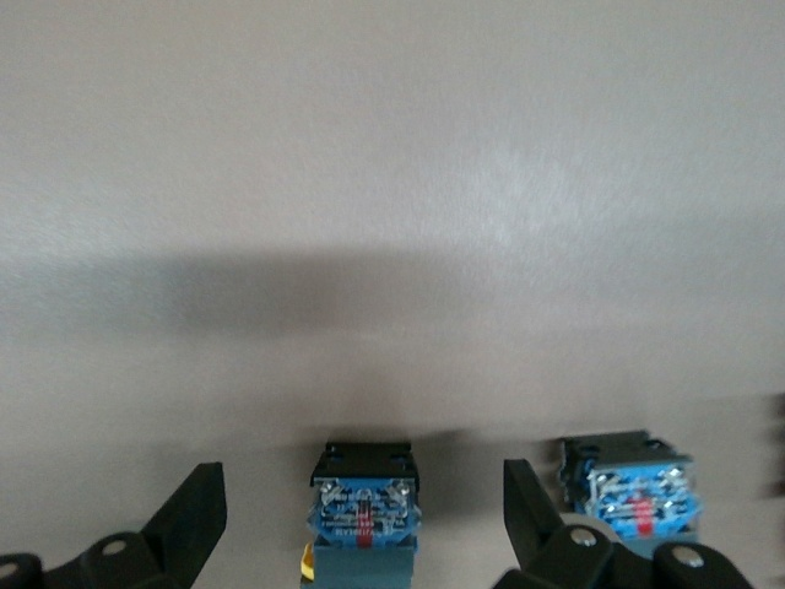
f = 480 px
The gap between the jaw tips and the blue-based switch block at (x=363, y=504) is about 1.7 centimeters.
